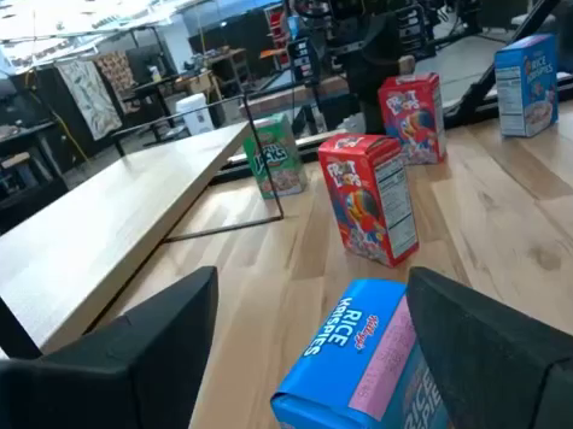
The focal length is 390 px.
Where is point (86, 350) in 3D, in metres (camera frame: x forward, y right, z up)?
(0.060, -0.031, -0.021)

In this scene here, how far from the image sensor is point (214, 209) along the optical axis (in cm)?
69.2

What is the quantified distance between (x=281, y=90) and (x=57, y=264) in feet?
5.596

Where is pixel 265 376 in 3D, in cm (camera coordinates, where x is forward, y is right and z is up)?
(31.0, -1.6, -13.0)

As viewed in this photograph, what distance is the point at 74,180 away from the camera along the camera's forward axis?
4.362m

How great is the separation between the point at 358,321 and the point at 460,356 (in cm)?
7.1

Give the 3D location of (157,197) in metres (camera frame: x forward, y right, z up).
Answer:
(0.320, -0.106, 0.014)

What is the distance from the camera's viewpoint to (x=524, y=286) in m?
0.313

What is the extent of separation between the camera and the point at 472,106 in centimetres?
67.0

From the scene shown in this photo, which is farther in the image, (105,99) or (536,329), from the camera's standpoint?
(105,99)

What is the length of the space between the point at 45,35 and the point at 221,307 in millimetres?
4927

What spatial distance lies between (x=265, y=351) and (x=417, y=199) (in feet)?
0.922

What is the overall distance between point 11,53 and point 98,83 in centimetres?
142.4

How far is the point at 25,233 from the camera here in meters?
0.339

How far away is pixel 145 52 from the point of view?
434.5cm

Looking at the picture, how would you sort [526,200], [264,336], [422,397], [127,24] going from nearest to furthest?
[422,397]
[264,336]
[526,200]
[127,24]

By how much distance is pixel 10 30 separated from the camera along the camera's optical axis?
13.211 feet

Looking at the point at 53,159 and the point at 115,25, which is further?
the point at 115,25

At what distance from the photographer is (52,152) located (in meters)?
3.764

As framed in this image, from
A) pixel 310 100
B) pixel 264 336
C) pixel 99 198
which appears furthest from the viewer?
pixel 310 100

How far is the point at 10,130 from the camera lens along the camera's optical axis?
3.399 metres

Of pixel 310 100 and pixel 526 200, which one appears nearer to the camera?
pixel 526 200

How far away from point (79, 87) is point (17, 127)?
738 mm
